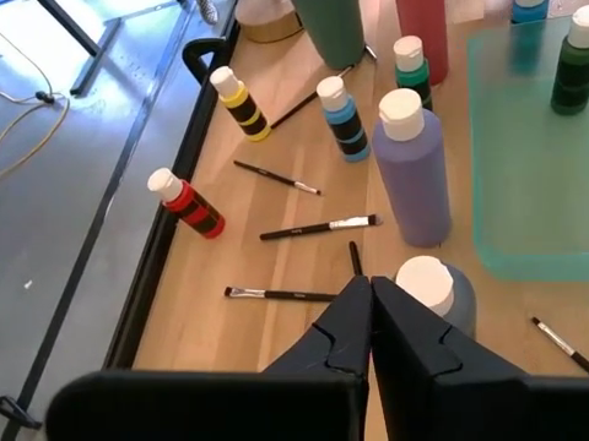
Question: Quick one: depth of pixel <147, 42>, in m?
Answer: Maybe 2.72 m.

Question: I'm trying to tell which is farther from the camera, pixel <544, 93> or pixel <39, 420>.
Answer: It would be pixel <39, 420>.

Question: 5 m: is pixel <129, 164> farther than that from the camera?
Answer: No

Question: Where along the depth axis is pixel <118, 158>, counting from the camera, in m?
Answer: 2.17 m, roughly.

